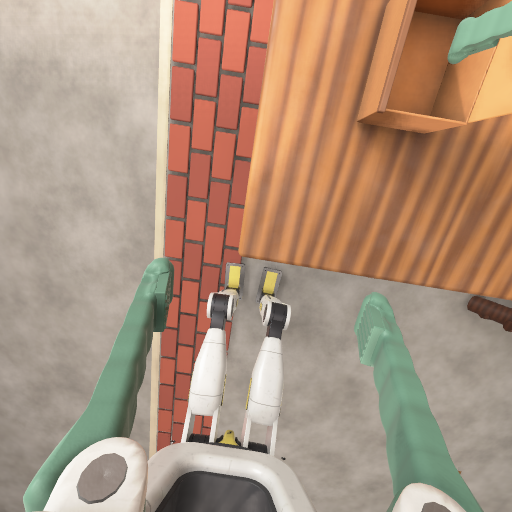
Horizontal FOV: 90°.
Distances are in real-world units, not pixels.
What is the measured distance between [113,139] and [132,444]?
1477 mm

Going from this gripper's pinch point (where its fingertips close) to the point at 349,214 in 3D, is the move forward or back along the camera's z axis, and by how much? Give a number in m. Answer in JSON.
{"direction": "forward", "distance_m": 0.316}

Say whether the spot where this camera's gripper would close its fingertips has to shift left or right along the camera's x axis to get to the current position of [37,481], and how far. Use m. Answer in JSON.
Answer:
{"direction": "left", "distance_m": 0.055}

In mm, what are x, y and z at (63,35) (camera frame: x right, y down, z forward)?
(-833, -954, 1104)

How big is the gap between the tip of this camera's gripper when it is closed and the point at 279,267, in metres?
1.249

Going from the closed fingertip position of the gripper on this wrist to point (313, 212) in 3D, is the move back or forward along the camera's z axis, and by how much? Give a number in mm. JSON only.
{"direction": "forward", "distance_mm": 317}

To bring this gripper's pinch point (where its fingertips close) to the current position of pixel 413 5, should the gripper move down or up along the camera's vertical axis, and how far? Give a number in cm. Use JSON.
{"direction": "up", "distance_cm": 32.5}

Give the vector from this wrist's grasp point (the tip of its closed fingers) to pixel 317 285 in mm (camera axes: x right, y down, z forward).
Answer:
(341, 140, 1269)

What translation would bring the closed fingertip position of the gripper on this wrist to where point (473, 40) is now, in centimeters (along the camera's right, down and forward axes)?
(18.8, -22.0, 5.4)

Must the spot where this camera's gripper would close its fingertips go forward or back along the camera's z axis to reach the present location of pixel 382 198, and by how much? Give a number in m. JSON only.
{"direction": "forward", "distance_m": 0.303}

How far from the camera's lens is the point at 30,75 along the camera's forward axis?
1.160m

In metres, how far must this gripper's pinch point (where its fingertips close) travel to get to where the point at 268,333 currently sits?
0.760

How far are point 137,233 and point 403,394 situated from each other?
4.850ft

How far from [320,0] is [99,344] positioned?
6.333 feet

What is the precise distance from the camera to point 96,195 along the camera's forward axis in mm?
1328

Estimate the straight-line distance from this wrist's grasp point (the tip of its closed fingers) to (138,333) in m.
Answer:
0.090

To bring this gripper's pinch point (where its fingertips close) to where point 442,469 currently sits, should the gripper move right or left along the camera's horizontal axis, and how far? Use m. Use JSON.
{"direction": "right", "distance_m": 0.045}

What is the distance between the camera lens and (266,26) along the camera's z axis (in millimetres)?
1050

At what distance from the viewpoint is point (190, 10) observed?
1043 mm

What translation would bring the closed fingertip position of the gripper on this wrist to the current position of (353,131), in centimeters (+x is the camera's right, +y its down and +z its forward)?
(16.2, -24.3, 26.8)
